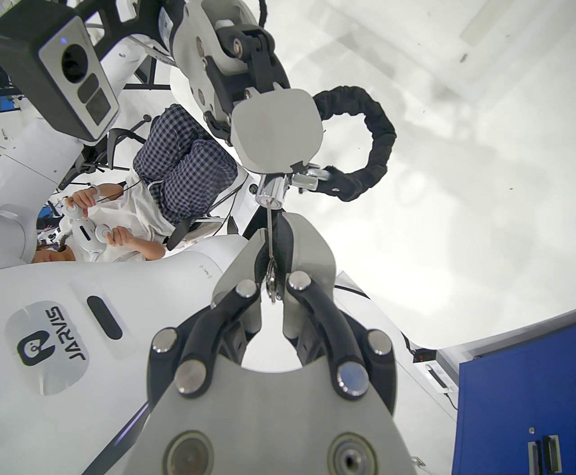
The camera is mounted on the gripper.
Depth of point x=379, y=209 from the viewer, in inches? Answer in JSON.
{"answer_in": 16.6}
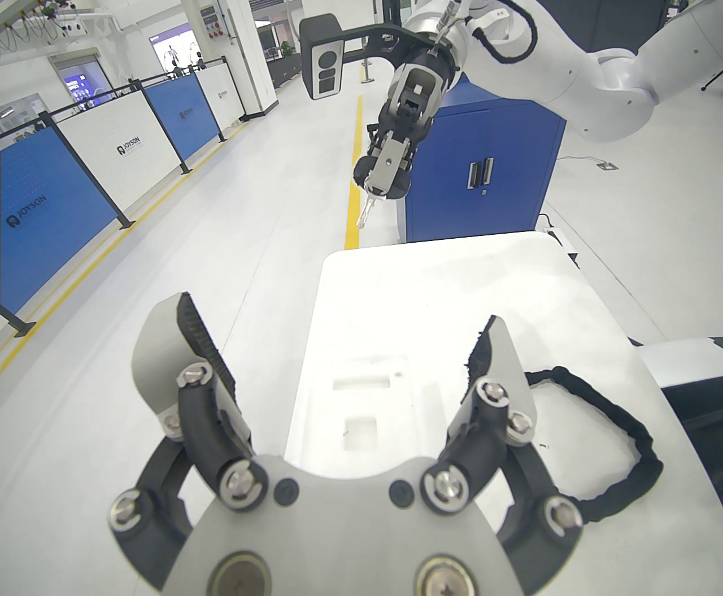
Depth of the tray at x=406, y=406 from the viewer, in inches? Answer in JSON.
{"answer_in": 16.5}
